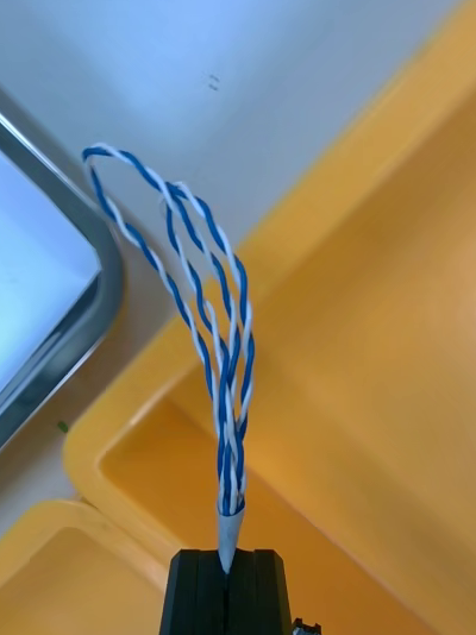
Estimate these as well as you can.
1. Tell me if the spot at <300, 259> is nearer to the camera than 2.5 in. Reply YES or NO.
NO
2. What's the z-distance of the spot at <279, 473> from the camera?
9.6 in
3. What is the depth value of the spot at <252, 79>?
7.4 in
